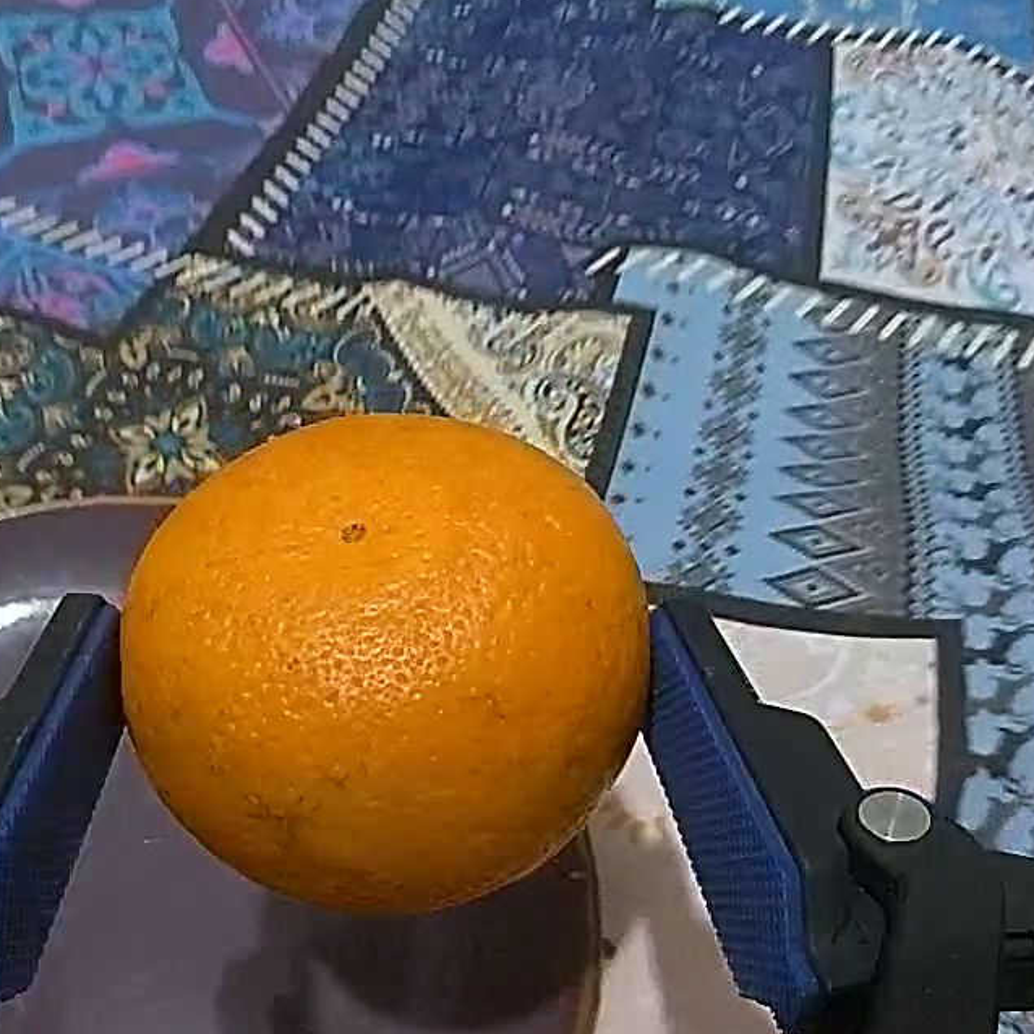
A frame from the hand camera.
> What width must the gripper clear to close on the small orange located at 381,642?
2.3 in
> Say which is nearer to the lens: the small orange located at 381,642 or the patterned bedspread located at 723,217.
the small orange
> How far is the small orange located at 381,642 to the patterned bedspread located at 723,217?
10.7 in
